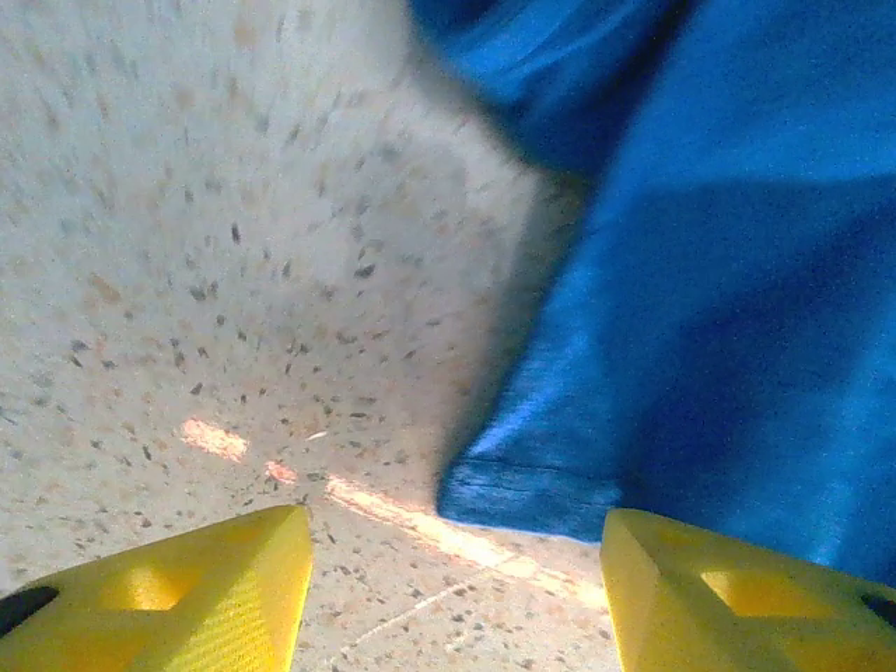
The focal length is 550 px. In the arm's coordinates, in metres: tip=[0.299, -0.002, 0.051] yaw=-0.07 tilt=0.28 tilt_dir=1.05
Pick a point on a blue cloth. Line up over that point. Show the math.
Blue cloth: pixel (702, 381)
Spot straight below the gripper: (436, 440)
Gap right in the picture: about 0.058 m
Gap up in the picture: about 0.017 m
Picture right, in the arm's axes = (cos(yaw), sin(yaw)) = (cos(-0.07), sin(-0.07)) = (0.998, -0.070)
Picture up, in the arm's axes = (-sin(yaw), cos(yaw)) = (0.070, 0.998)
Move = gap right * picture right + gap up * picture up = 0.058 * (0.998, -0.070) + 0.017 * (0.070, 0.998) = (0.059, 0.013) m
New position = tip + move = (0.299, -0.002) + (0.059, 0.013) = (0.358, 0.011) m
Distance to move = sqrt(0.059^2 + 0.013^2) = 0.060 m
Lined up already (within 0.02 m)? 0.060 >= 0.02, so no
